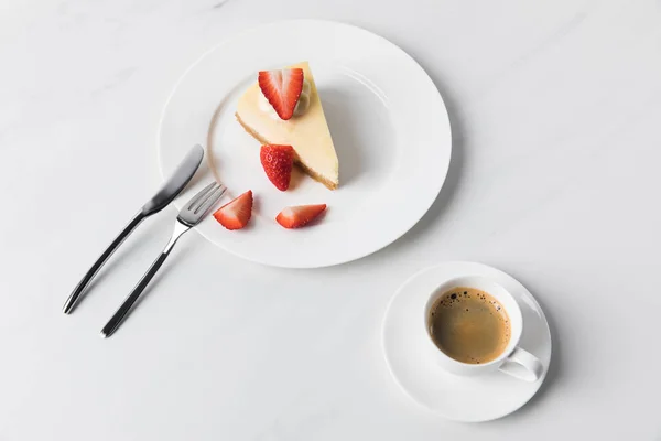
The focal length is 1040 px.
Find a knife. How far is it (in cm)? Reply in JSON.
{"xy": [142, 215], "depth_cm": 87.6}
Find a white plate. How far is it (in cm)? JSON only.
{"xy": [361, 132], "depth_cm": 92.2}
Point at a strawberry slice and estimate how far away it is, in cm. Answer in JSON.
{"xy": [282, 89], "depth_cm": 91.0}
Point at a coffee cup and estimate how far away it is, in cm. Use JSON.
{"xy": [475, 325], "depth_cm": 80.4}
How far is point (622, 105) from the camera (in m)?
0.93
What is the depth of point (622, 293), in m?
0.85
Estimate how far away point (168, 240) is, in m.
0.88
